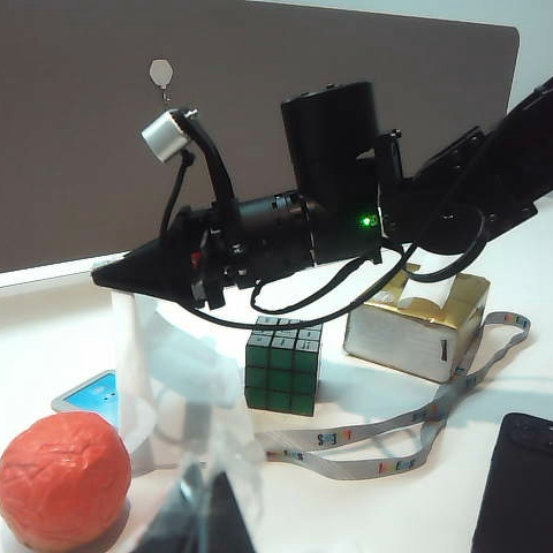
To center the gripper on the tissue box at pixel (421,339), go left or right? Right.
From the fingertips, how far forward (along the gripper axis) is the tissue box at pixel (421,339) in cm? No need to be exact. 31 cm.
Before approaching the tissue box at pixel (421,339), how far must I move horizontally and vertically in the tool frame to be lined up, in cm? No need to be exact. 15 cm right, 19 cm down.
